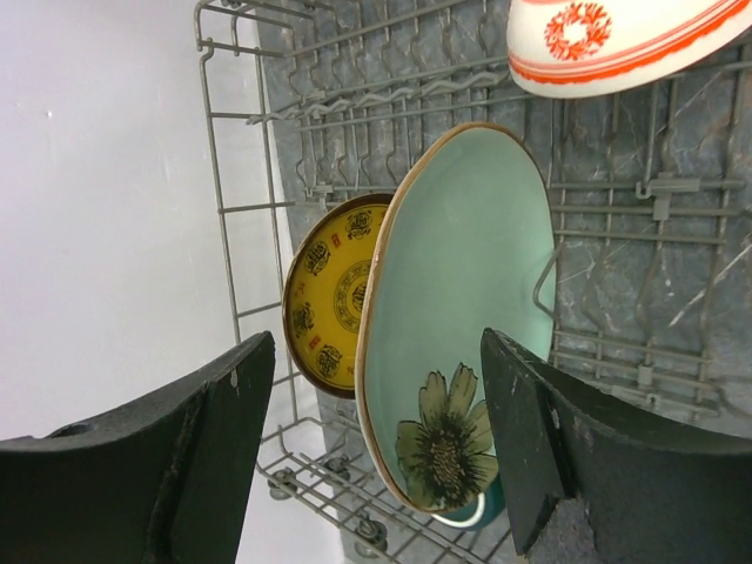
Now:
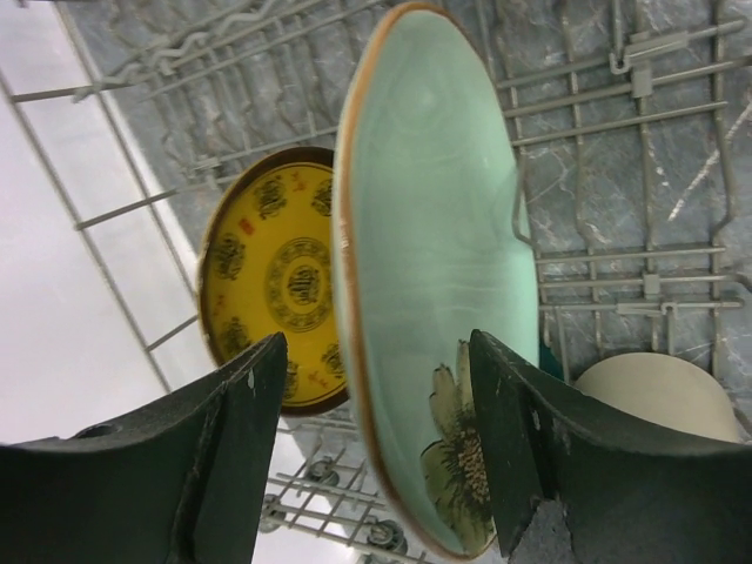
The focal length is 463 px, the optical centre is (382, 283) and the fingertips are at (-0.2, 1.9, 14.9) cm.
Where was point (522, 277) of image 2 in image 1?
[535, 339]
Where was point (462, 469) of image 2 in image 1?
[432, 455]
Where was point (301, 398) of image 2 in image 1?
[337, 381]
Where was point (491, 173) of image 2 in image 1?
[529, 250]
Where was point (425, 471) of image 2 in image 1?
[399, 434]
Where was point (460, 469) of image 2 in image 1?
[429, 453]
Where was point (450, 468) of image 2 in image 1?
[421, 447]
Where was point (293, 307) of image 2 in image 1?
[351, 310]
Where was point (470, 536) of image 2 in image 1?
[418, 495]
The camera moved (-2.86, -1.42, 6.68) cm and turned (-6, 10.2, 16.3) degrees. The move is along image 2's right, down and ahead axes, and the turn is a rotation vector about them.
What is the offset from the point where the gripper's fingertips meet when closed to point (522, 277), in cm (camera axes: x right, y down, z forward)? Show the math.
Match in image 1: (535, 339)
Lens distortion: small
Corrected for the turn = (535, 339) rotated by (6, -10.2, -16.3) degrees = (451, 258)
Parallax in x = 451 - 522 = -71 px
Pixels from centre = 451 - 382 = 69 px
Depth = (focal length * move right - pixels from centre * move ahead) / parallax = (463 * (-2.86) - 69 * 6.68) / (-71) = (-1324.18 - 460.92) / (-71) = -1785.1 / (-71) = 25.1 cm
Right of the camera = (x - centre x) * depth / focal length = (522 - 382) * 25.1 / 463 = 7.6 cm
Down from the camera = (y - centre y) * depth / focal length = (277 - 283) * 25.1 / 463 = -0.3 cm
From the fingertips = (right, down, depth) - fingertips = (7.6, -0.3, 25.1) - (-0.2, 1.9, 14.9) = (7.8, -2.2, 10.2) cm
If I closed now, would that point be between the fingertips? no
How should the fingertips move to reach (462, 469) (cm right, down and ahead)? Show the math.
Match in image 1: (432, 455)
Lens distortion: small
Corrected for the turn = (432, 455) rotated by (6, -10.2, -16.3) degrees = (388, 392)
Parallax in y = 392 - 469 = -77 px
Pixels from centre = 392 - 283 = 109 px
Depth = (focal length * move down - pixels from centre * move ahead) / parallax = (463 * (-1.42) - 109 * 6.68) / (-77) = (-657.46 - 728.12) / (-77) = -1385.58 / (-77) = 18.0 cm
Right of the camera = (x - centre x) * depth / focal length = (462 - 382) * 18.0 / 463 = 3.1 cm
Down from the camera = (y - centre y) * depth / focal length = (469 - 283) * 18.0 / 463 = 7.2 cm
From the fingertips = (right, down, depth) - fingertips = (3.1, 7.2, 18.0) - (-0.2, 1.9, 14.9) = (3.3, 5.3, 3.1) cm
If I closed now, would that point be between the fingertips? no
